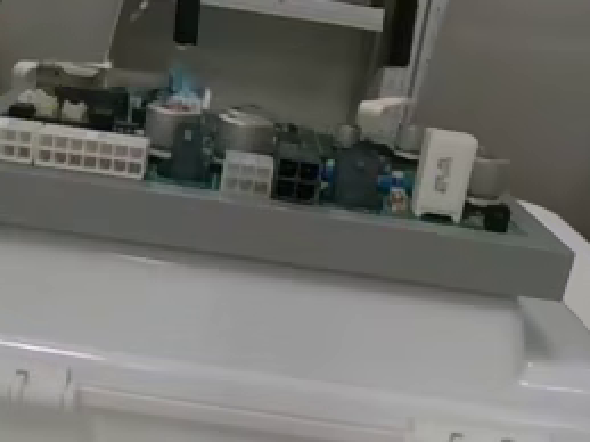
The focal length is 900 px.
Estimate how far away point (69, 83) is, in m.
0.368
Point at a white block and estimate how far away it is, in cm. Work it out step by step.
Position in the image: (443, 176)
Edges: (436, 214), (452, 133)
Apparent size = √((452 - 436)² + (214 - 133)²) = 83 px
True size ≈ 2.4 cm
Distance from the camera = focal length · true size / apparent size = 900 · 2.4 / 83 = 26.0 cm
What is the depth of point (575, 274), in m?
0.789
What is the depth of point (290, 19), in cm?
271.5
